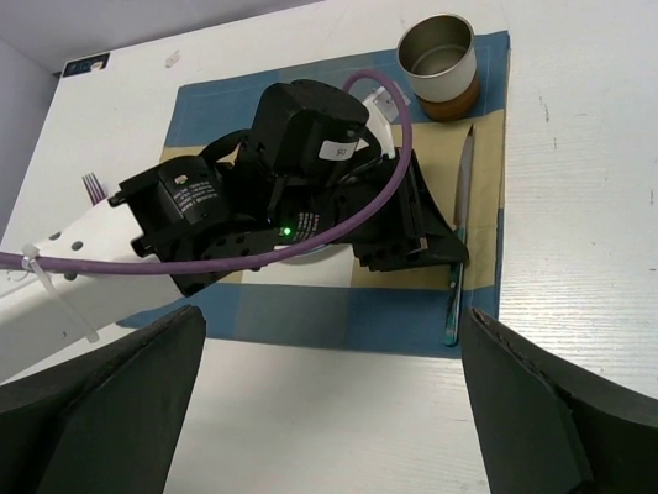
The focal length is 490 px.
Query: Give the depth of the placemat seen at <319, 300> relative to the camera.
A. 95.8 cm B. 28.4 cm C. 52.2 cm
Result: C. 52.2 cm
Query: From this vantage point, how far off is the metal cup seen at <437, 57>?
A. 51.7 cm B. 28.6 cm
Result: A. 51.7 cm
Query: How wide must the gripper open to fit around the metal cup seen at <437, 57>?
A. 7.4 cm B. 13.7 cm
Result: A. 7.4 cm
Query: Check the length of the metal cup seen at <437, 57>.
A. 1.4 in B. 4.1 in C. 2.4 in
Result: B. 4.1 in
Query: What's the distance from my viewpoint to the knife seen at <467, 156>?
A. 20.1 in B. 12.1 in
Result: A. 20.1 in
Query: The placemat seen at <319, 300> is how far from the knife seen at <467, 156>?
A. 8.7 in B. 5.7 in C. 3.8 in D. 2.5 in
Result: A. 8.7 in
